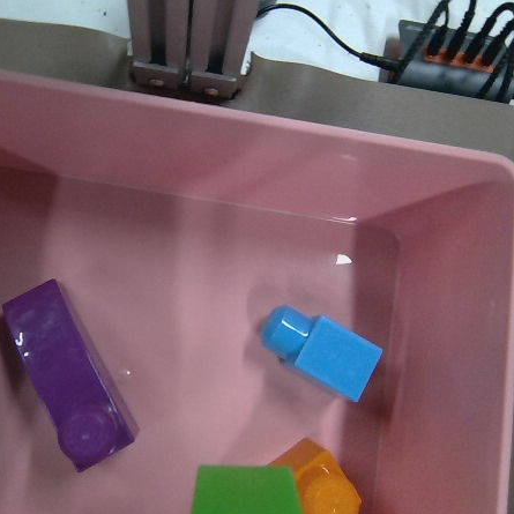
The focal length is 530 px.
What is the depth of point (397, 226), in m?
0.32
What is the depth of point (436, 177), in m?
0.25
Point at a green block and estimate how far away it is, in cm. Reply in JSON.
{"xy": [245, 512], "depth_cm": 14.6}
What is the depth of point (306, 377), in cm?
29.5
